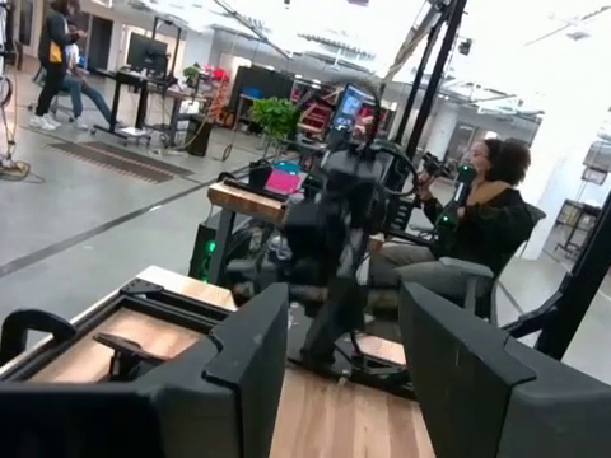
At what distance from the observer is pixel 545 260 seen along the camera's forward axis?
5.321 metres

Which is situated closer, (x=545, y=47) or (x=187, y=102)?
(x=545, y=47)

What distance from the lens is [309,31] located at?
4829mm

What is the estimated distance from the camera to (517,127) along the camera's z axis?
192.59 inches

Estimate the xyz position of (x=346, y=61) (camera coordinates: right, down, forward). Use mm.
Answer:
(489, -1971, 4855)

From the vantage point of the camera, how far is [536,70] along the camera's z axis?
4616 mm

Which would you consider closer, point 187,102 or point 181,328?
point 181,328

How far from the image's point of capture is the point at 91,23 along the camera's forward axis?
507.6 centimetres

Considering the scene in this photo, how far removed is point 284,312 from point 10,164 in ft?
14.126

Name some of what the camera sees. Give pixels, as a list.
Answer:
- seated person (481, 216)

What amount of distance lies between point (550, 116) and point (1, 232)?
533.8 cm

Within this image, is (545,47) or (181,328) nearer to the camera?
(181,328)

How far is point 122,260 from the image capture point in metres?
2.728

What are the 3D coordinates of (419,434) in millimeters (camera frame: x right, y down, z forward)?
(178, 321, 634)

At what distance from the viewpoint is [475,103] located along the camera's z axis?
4.885 meters

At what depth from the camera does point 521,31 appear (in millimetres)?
4517

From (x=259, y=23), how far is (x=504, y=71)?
2.937m

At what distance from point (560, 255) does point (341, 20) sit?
4085 millimetres
